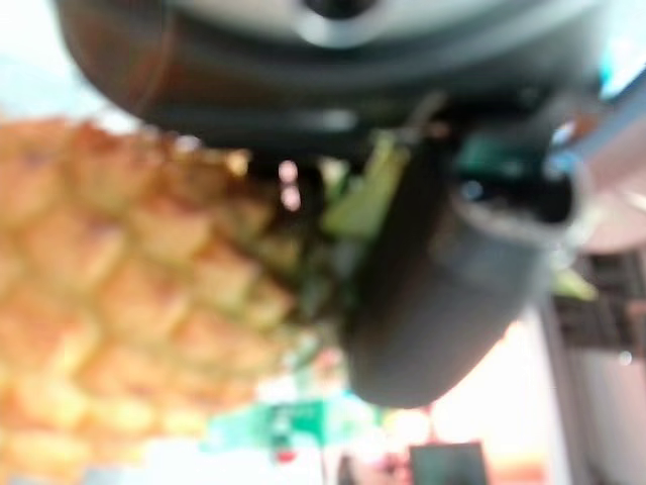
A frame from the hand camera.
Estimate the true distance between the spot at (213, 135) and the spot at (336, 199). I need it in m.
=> Looks like 0.040m.
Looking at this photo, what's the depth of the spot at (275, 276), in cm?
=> Somewhere near 9.2cm.
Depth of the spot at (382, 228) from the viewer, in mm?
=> Its depth is about 73mm.
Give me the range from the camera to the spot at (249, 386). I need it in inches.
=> I'd estimate 3.7in.
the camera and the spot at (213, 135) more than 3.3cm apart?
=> yes
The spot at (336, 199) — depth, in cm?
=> About 9.5cm from the camera.
